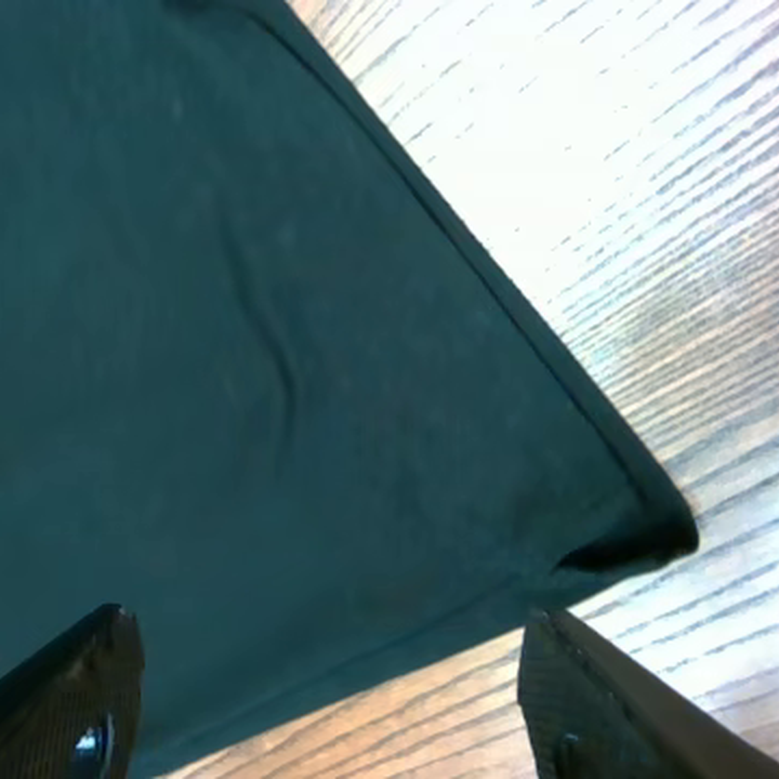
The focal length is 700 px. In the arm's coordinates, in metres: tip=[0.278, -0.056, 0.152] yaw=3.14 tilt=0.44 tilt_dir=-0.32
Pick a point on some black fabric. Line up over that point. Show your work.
Black fabric: pixel (98, 347)
Going straight down, the gripper lands at: (528, 364)
Offset right in the picture ≈ -0.189 m
Offset up in the picture ≈ -0.014 m (measured parallel to the ground, though from here the point appears above the landing spot)
Picture right, in the arm's axes = (cos(yaw), sin(yaw)) = (cos(3.14), sin(3.14)) = (-1.000, 0.002)
Picture up, in the arm's axes = (-sin(yaw), cos(yaw)) = (-0.002, -1.000)
Move = offset right × picture right + offset up × picture up = -0.189 × (-1.000, 0.002) + (-0.014) × (-0.002, -1.000) = (0.189, 0.014) m
Target = tip + move = (0.278, -0.056) + (0.189, 0.014) = (0.467, -0.042) m
Length of the move = √(0.189² + 0.014²) = 0.190 m
Lined up already (within 0.02 m)? 0.190 ≥ 0.02, so no
